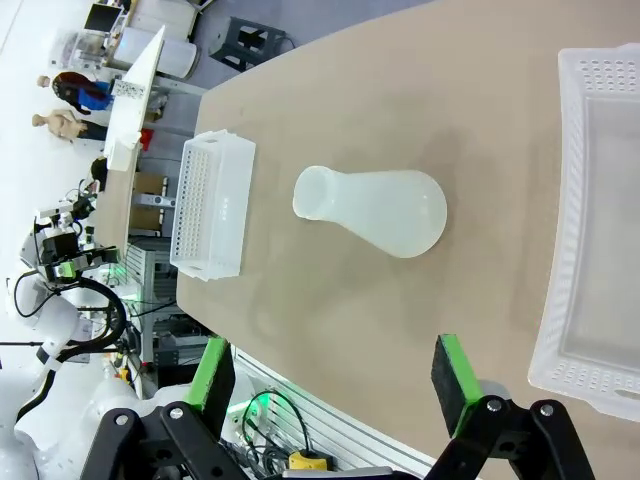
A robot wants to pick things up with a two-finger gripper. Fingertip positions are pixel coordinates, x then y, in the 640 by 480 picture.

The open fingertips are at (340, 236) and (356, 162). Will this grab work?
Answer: Yes

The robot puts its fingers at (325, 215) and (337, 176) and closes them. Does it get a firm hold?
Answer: No

